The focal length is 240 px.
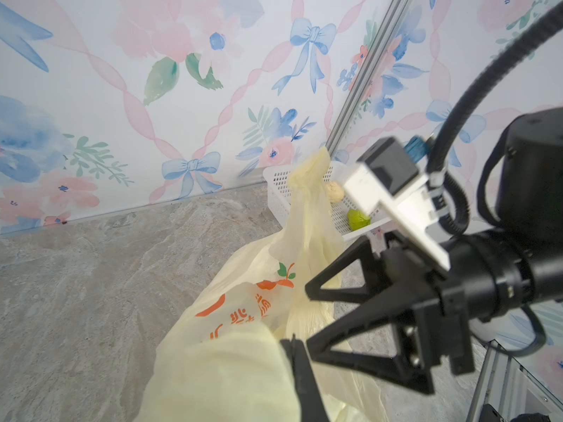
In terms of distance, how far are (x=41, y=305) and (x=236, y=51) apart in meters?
0.53

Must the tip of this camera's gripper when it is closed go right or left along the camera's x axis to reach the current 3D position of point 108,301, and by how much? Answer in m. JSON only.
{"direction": "left", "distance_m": 0.288}

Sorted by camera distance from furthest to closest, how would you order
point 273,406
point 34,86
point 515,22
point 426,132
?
point 426,132 > point 515,22 > point 34,86 > point 273,406

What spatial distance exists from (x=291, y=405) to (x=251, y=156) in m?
0.67

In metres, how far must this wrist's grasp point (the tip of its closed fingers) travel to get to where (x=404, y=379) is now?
0.10

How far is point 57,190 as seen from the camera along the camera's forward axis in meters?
0.45

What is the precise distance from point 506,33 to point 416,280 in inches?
26.49

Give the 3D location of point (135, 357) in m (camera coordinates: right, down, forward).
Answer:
(-0.216, 0.205, 0.358)

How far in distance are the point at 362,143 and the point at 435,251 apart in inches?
28.18

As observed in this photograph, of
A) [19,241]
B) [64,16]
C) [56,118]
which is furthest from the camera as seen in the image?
[19,241]

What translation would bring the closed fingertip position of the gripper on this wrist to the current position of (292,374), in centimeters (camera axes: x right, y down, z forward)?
(0.0, -0.4, -2.2)

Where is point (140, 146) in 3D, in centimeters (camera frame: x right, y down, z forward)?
(-28.3, -12.2, 49.2)

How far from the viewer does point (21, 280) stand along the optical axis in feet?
1.25

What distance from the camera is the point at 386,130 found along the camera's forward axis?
0.73 metres

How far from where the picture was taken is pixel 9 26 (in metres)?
0.30

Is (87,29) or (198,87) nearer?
(87,29)

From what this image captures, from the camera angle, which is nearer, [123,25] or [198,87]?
[123,25]

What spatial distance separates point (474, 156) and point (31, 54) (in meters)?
0.86

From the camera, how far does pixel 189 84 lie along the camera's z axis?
47.3cm

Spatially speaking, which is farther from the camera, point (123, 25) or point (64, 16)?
point (123, 25)

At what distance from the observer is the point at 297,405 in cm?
6.2

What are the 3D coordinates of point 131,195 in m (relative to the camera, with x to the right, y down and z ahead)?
(-0.334, -0.032, 0.543)

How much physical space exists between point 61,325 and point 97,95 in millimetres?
337

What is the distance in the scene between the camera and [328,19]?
555mm

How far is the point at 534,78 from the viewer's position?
1.576ft

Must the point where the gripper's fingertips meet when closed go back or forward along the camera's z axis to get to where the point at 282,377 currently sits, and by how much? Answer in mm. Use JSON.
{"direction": "back", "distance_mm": 23}

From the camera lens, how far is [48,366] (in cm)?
32.3
